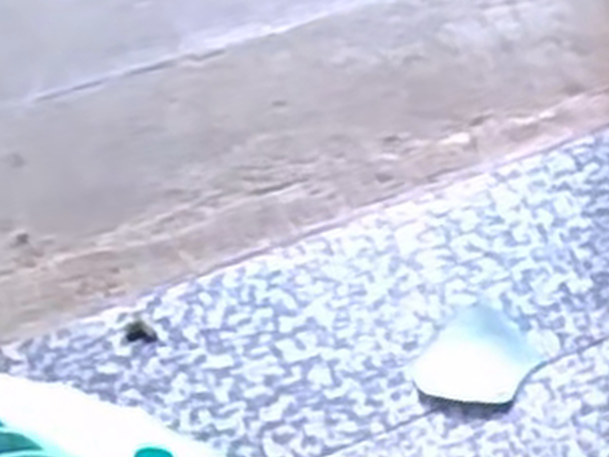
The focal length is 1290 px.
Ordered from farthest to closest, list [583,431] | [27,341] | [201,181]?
[201,181]
[27,341]
[583,431]

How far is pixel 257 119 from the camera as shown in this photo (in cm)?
107.8

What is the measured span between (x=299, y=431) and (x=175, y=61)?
46.7 cm

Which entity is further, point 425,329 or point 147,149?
point 147,149

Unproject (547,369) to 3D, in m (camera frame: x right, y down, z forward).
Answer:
(0.157, 0.091, 0.822)

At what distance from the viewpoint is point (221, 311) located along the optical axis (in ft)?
2.940

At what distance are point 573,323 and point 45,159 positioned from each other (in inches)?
17.51

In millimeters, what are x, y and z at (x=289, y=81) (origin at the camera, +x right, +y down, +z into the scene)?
(-13, -127, 1119)

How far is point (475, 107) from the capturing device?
108.0 cm

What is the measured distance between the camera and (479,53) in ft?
3.768

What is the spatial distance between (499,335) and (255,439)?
0.176 m

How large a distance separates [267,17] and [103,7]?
0.162 meters

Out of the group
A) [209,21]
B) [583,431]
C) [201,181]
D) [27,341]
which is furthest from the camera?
[209,21]

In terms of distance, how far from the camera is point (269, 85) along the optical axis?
1.118m

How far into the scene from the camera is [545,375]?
0.821 meters

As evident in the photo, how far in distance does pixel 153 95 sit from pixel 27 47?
0.145 metres

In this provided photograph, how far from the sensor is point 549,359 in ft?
2.723

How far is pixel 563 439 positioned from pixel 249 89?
1.505 feet

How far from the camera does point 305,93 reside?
1106mm

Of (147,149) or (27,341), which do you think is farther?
(147,149)

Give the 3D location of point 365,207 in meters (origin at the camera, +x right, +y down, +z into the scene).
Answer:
(0.046, -0.016, 0.967)

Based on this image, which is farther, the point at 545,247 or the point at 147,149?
the point at 147,149

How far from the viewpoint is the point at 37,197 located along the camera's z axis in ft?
3.324
